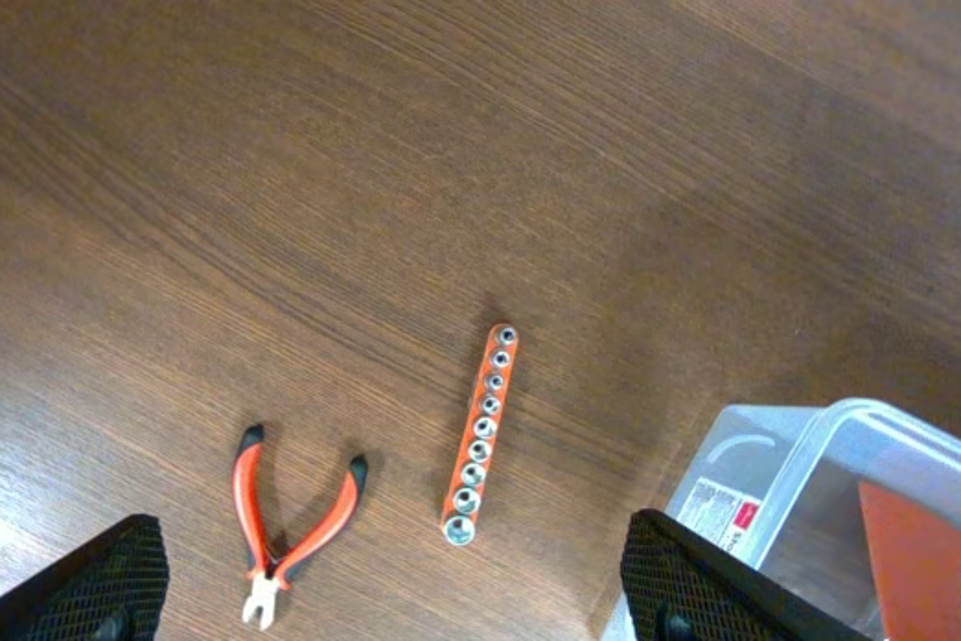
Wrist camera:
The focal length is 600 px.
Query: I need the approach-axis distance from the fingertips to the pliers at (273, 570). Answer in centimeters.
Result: 17 centimeters or so.
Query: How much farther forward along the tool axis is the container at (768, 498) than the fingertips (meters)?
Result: Approx. 0.13 meters.
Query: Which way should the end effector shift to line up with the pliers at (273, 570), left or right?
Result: Left for the pliers at (273, 570).
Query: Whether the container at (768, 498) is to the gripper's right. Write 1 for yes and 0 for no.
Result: 1
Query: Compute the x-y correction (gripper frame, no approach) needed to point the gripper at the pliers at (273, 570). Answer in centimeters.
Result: In the gripper's frame, pointing the fingers straight at the pliers at (273, 570) calls for a shift of 7 centimeters left and 19 centimeters down.
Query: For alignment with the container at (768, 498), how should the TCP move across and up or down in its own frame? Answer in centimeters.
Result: Move the gripper 16 centimeters right and 10 centimeters down.
